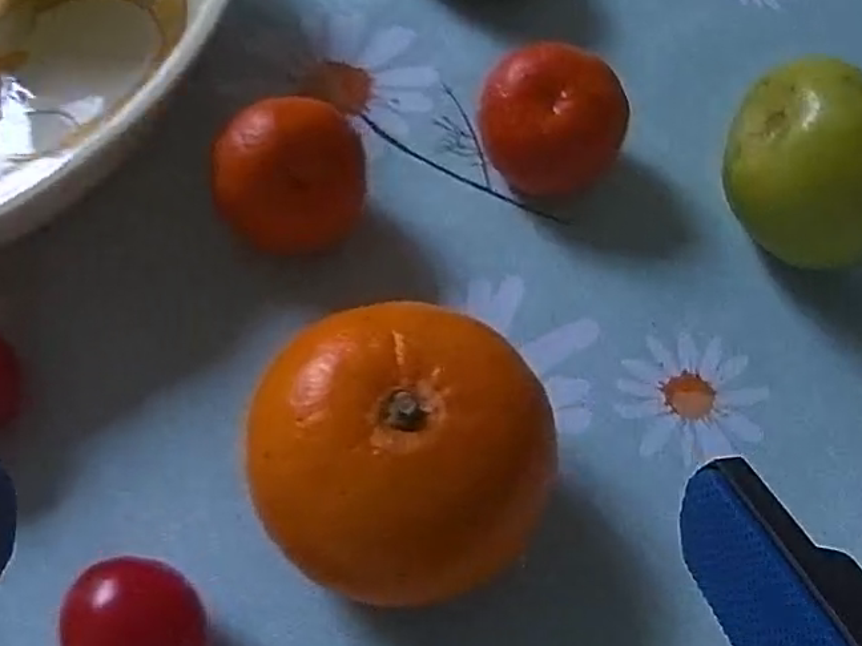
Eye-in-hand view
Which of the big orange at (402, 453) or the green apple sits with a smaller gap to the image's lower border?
the big orange
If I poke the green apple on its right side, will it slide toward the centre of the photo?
yes
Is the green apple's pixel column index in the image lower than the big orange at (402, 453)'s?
no
